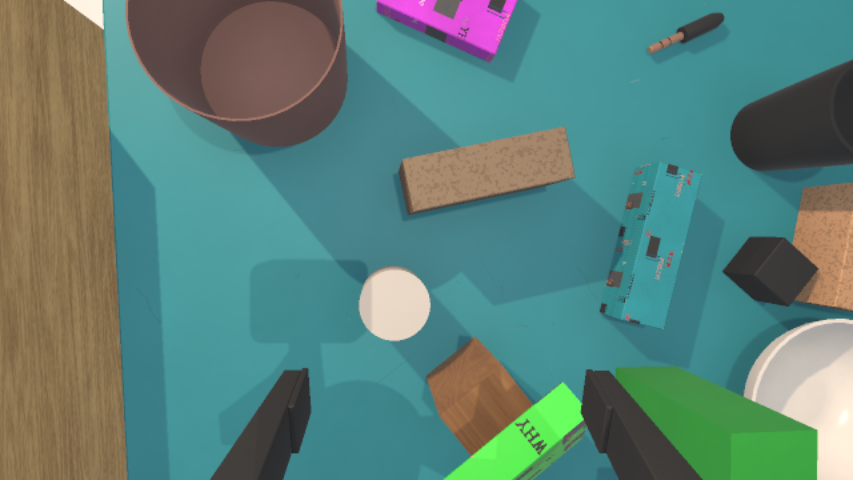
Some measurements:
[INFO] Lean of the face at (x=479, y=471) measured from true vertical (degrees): 58
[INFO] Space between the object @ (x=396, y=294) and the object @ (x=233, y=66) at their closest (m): 0.110
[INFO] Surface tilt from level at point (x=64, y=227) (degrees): 90
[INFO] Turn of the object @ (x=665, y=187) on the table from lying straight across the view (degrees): 76
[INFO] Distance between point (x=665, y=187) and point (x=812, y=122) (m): 0.096
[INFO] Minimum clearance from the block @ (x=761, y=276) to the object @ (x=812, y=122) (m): 0.053
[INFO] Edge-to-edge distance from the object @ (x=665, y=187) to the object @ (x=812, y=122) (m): 0.054
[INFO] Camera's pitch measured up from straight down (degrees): 5
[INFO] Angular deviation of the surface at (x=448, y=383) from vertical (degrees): 0
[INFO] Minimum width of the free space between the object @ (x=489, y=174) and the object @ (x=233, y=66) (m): 0.060
